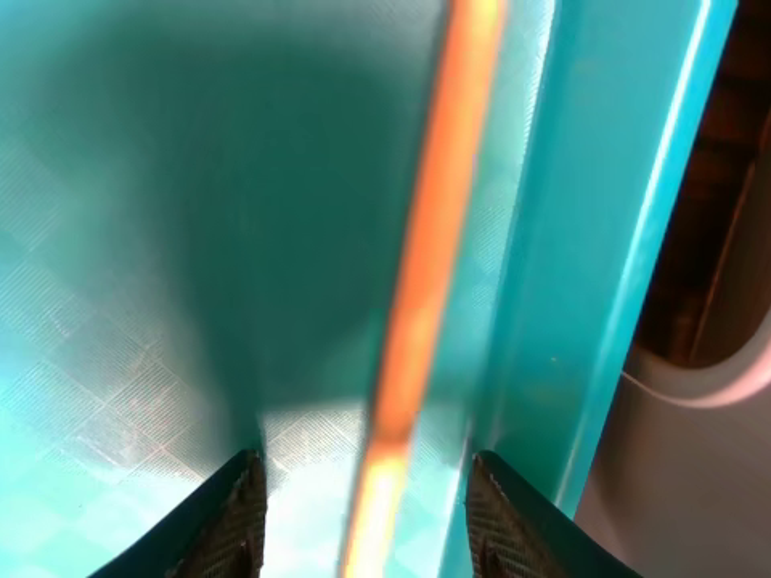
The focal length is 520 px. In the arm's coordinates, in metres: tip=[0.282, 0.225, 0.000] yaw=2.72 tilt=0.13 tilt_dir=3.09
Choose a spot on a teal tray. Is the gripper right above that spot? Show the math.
Teal tray: at (135, 159)
Going straight down, the gripper lands at: (361, 462)
Error right in the image ≈ -0.033 m
Error up in the image ≈ 0.056 m
Image right, in the arm's axes = (cos(yaw), sin(yaw)) = (cos(2.72), sin(2.72)) = (-0.912, 0.409)
Image up, in the arm's axes = (-sin(yaw), cos(yaw)) = (-0.409, -0.912)
Move = error right × image right + error up × image up = -0.033 × (-0.912, 0.409) + 0.056 × (-0.409, -0.912) = (0.007, -0.065) m
Target = tip + move = (0.282, 0.225) + (0.007, -0.065) = (0.289, 0.160) m
Distance to move = √(0.007² + (-0.065)²) = 0.065 m
Lined up (within 0.02 m)? 0.065 ≥ 0.02, so no
